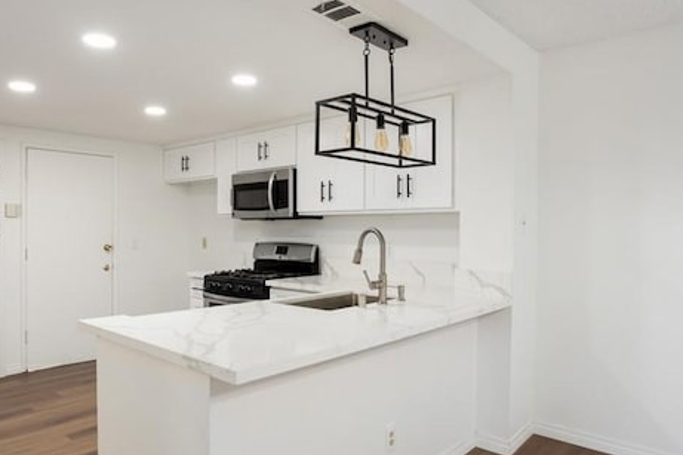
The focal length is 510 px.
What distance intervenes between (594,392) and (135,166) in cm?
447

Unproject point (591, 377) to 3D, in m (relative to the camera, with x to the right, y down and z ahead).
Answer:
(1.44, 0.87, 3.04)

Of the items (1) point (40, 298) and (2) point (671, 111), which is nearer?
(2) point (671, 111)

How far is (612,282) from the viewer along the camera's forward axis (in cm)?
298

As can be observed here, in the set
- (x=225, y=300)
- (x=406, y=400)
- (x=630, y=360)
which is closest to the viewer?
(x=406, y=400)

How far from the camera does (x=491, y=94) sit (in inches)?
118

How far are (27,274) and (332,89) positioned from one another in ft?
10.6

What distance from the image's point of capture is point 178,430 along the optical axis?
1686 millimetres

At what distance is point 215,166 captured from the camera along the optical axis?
484 cm

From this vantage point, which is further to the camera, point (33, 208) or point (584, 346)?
point (33, 208)

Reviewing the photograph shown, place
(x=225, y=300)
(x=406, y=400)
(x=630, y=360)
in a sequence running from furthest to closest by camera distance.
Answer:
(x=225, y=300), (x=630, y=360), (x=406, y=400)

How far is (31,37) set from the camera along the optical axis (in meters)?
2.38

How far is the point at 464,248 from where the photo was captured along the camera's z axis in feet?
10.2

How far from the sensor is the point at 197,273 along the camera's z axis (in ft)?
15.6

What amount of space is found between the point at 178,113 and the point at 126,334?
254cm

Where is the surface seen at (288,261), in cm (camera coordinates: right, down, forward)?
(-48, 31, 457)

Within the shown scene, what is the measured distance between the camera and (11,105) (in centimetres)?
366

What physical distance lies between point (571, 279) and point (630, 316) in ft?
1.17

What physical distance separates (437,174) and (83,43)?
2.09 meters

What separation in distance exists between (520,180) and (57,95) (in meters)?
3.03

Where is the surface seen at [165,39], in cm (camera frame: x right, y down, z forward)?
(-84, -90, 244)

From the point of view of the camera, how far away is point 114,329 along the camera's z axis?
1.89 metres
